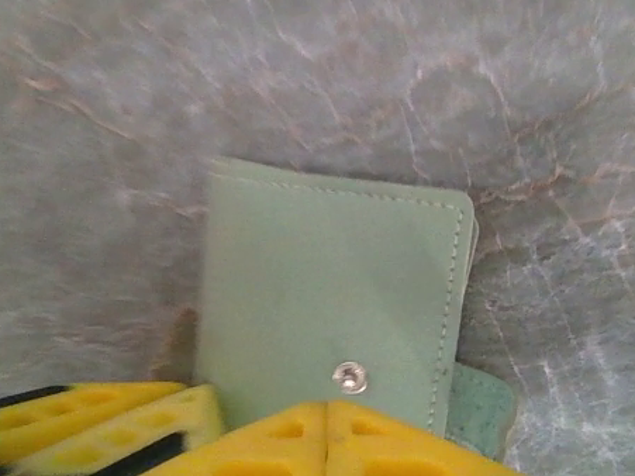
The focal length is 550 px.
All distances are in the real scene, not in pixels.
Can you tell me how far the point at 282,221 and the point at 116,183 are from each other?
64 millimetres

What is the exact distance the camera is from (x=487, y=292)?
5.82 inches

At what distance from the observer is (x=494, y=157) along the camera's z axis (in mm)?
142

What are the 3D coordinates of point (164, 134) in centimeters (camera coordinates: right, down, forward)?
(-4.9, -3.3, 17.4)

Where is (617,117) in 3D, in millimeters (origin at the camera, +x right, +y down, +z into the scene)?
(73, -29, 131)

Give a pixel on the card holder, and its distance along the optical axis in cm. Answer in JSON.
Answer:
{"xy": [331, 287], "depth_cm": 15.3}

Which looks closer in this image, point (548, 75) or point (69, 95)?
point (548, 75)

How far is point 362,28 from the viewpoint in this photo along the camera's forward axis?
5.83 inches

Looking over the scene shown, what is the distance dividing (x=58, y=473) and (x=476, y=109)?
13.1 cm

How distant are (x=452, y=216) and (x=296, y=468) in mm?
89

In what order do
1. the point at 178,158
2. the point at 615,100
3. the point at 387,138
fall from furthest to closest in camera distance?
the point at 178,158 → the point at 387,138 → the point at 615,100

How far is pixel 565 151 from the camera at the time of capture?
0.136 m

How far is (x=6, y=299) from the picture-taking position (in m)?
0.209

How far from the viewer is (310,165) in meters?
0.159

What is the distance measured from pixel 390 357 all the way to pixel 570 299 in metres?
0.049

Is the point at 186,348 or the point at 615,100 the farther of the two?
the point at 186,348

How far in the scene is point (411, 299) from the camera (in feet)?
0.478

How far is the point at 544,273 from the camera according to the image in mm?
142
